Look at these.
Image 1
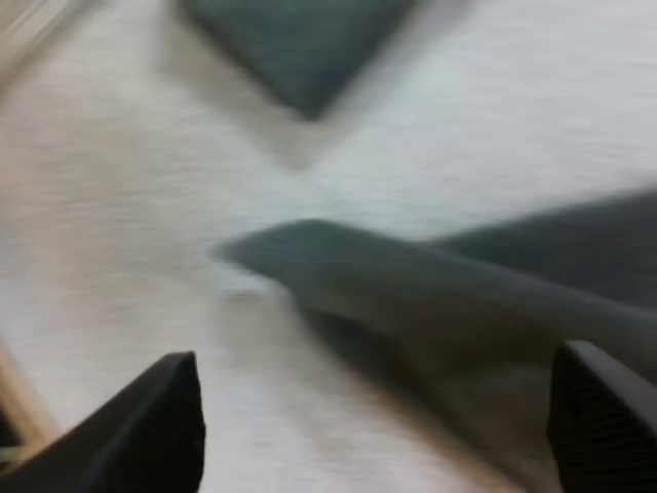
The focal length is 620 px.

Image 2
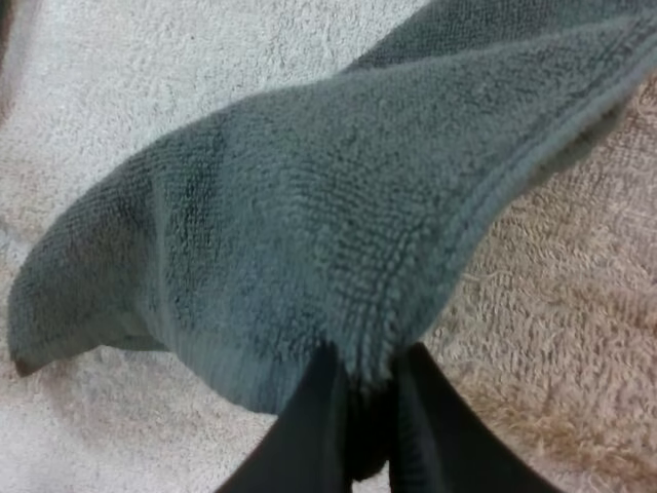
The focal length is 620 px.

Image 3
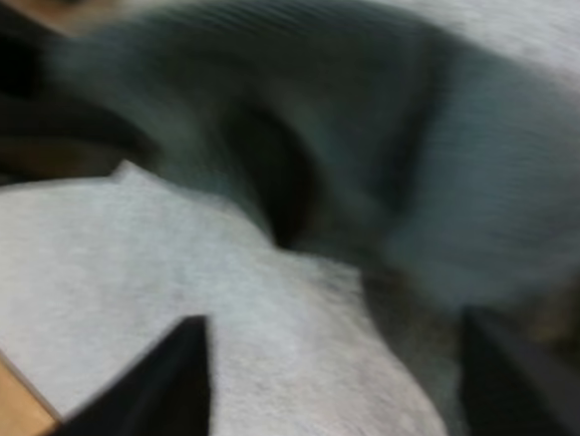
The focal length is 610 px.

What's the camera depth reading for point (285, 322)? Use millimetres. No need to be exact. 307
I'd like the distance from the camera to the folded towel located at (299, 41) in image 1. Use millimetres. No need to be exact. 338
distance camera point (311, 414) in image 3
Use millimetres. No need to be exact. 299
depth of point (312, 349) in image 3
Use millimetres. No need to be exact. 300
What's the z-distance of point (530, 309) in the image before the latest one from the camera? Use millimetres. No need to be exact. 240
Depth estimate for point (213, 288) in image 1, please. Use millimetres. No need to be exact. 343
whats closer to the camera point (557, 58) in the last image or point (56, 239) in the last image point (557, 58) in the last image
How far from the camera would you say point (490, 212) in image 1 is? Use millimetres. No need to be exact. 314
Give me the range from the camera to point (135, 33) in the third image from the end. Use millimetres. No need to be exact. 385
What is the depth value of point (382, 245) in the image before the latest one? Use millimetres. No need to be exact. 120
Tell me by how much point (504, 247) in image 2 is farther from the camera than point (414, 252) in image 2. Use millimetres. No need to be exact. 126
